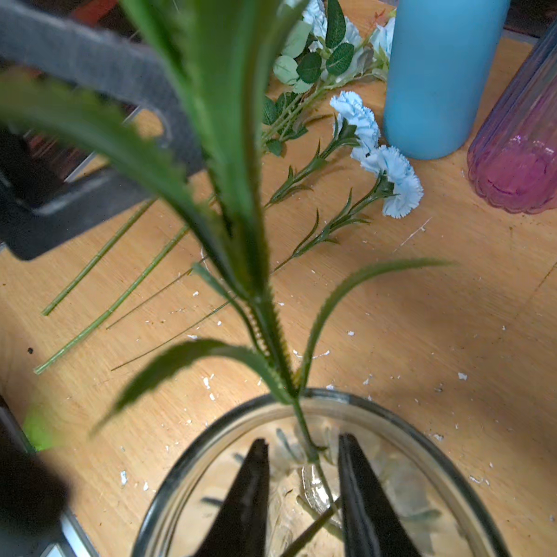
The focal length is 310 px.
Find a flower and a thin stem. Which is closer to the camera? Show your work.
Flower: pixel (384, 159), depth ≈ 30.4 cm
Thin stem: pixel (84, 333), depth ≈ 35.7 cm
Compare the depths: 30.4 < 35.7
Closer: flower
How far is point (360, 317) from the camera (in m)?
0.309
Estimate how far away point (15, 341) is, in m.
0.374
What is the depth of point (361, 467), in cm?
8.0
